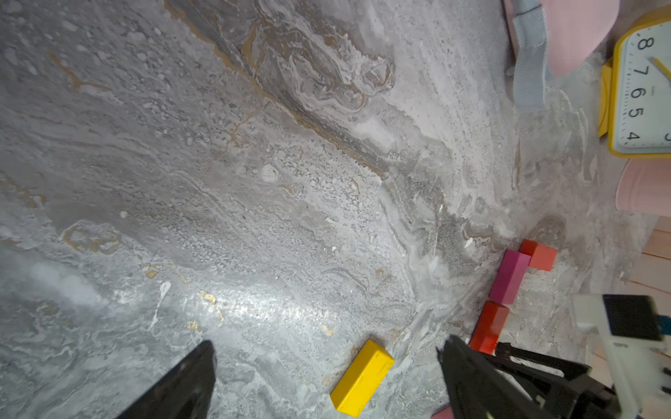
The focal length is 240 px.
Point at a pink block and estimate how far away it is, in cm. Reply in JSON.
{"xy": [516, 261], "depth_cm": 27.0}
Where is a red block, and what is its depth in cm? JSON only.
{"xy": [492, 319], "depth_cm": 27.8}
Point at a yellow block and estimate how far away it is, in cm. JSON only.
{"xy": [362, 379], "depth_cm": 20.3}
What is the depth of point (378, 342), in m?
0.222
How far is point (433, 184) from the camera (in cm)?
20.5
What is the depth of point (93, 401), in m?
0.132
